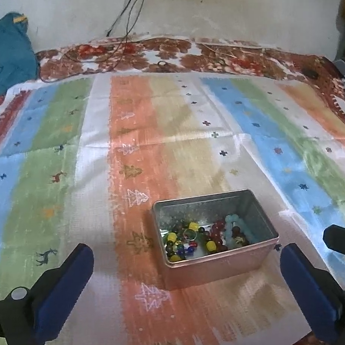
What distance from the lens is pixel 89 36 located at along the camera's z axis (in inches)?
36.17

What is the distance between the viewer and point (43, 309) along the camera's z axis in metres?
0.06

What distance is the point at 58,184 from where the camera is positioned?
1.228 ft

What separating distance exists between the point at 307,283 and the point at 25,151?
53.2 cm

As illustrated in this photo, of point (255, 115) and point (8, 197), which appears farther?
point (255, 115)

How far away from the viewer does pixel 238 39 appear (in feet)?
3.37

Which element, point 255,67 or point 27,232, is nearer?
point 27,232

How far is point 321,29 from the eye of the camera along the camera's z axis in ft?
3.16

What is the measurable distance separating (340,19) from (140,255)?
5.264 feet

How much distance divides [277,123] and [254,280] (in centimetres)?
47.5

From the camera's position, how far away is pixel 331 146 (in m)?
0.55

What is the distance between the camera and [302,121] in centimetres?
63.6

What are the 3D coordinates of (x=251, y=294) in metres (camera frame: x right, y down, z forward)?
(0.097, 0.152, 0.249)

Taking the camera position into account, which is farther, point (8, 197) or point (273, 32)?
point (273, 32)

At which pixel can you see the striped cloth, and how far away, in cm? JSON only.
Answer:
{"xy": [182, 144], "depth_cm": 48.3}

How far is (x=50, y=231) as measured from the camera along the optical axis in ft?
0.99

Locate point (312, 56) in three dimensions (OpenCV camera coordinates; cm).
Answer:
(76.3, -65.7, 100.2)

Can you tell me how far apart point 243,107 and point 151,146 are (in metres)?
0.33
